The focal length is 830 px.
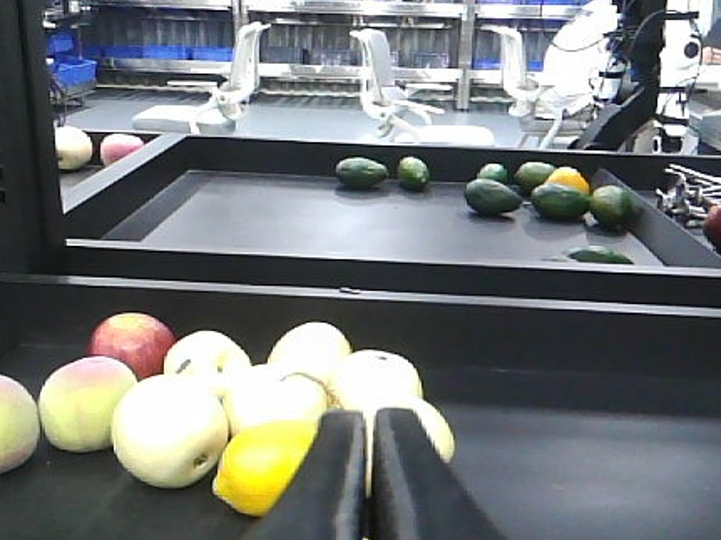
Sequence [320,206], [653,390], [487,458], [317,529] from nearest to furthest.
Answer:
[317,529]
[487,458]
[653,390]
[320,206]

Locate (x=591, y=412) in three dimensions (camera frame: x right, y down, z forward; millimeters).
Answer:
(212, 131, 764)

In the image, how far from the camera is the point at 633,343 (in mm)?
828

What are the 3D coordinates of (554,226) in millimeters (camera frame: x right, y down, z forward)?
(314, -71, 1345)

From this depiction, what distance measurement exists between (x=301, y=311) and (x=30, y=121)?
344 mm

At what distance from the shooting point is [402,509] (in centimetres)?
8.8

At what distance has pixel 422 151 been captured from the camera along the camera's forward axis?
160.8 centimetres

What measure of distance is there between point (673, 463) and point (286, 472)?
326mm

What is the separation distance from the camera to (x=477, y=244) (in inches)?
48.46

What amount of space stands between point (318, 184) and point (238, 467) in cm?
103.0

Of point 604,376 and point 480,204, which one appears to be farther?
point 480,204

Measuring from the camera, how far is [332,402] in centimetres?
67.4

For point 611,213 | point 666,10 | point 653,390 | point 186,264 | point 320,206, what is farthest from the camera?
point 666,10

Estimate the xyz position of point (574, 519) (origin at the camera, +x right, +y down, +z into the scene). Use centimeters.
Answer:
(15.6, 18.2, 60.9)

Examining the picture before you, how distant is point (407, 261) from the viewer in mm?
929

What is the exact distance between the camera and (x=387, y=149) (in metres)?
1.619

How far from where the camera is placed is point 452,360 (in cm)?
84.6

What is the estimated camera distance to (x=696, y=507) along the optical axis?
0.626 metres

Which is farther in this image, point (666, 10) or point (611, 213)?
point (666, 10)

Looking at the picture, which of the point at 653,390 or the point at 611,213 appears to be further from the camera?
the point at 611,213

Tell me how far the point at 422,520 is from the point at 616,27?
2703 mm

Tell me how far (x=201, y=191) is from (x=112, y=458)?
0.875m

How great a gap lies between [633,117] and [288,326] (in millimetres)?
1920
